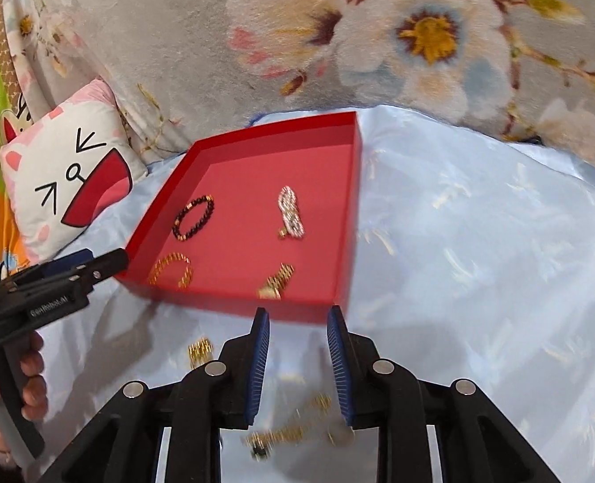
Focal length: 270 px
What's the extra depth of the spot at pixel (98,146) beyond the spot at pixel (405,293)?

9.1 inches

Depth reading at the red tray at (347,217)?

8.2 inches

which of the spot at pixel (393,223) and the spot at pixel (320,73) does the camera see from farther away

The spot at pixel (320,73)

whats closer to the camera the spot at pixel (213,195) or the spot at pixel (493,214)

The spot at pixel (493,214)

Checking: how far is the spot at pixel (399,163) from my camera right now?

10.9 inches

